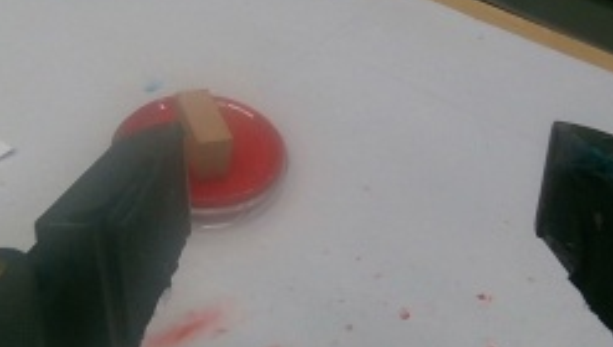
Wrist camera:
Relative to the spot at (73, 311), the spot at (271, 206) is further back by 18cm.
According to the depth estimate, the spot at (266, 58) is 34cm from the camera.
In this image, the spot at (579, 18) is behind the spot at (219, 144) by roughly 131cm.
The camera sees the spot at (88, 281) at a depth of 7cm.
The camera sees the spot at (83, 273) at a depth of 7cm.
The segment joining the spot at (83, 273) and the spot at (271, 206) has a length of 18cm.
